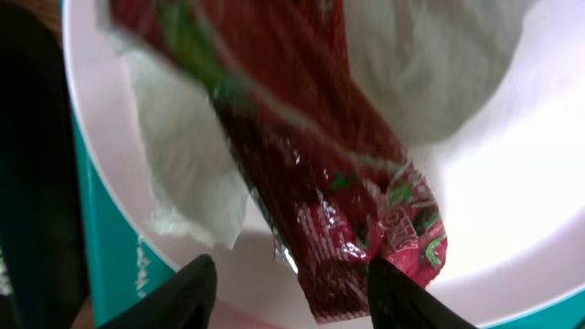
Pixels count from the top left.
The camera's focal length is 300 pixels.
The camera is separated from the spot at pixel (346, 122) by 8.3 centimeters.
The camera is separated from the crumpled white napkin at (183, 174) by 10.6 centimeters.
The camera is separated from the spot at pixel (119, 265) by 14.7 centimeters.
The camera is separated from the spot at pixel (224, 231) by 11.7 centimeters.
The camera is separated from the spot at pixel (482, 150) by 10.2 centimeters.
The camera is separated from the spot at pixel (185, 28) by 7.8 centimeters.
